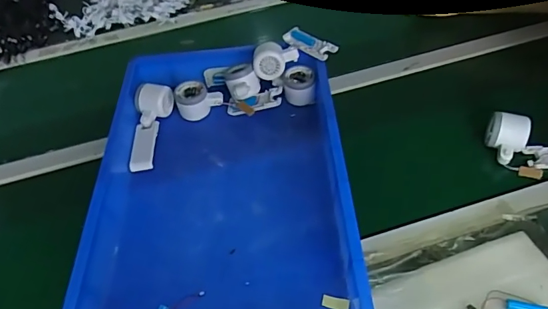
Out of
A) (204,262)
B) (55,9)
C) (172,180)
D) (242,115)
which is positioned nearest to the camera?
(204,262)

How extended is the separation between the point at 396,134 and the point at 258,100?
10.42 inches

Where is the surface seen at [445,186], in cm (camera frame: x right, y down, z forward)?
(29.3, 5.5, 74.1)

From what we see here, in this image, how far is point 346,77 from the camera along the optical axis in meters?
0.883

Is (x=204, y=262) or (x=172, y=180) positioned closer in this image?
(x=204, y=262)

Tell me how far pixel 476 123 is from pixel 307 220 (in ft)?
1.104

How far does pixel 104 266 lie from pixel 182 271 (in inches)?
4.42

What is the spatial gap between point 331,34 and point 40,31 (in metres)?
0.685

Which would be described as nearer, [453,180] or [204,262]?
[204,262]

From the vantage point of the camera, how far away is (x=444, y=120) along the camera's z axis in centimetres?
76.3

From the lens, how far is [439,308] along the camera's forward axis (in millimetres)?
540

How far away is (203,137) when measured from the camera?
77.4 centimetres

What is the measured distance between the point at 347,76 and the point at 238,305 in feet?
1.687

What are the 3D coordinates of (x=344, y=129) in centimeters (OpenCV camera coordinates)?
(13.9, -4.9, 85.1)

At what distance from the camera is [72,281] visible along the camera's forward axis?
0.533 meters

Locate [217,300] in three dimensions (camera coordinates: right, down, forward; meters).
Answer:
(-0.075, 0.193, 0.578)

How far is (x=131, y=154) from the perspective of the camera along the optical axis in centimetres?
73.4

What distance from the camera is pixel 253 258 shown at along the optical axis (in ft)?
2.029

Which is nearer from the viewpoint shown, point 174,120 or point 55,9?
point 174,120

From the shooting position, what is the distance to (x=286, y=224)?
2.122ft

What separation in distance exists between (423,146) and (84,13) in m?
0.838

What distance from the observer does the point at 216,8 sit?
1.055 m

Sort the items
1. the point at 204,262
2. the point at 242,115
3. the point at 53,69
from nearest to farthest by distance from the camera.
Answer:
the point at 204,262 → the point at 242,115 → the point at 53,69
